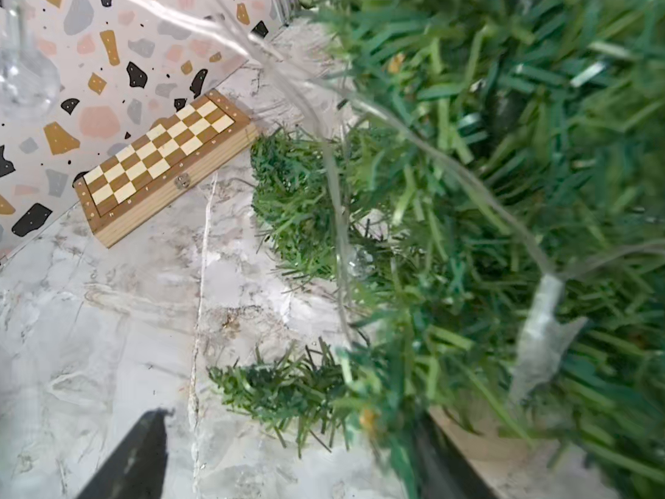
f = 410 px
The estimated depth of the wooden chessboard from the camera is 0.553 meters.
The longest measurement of the wooden chessboard is around 0.238 meters.
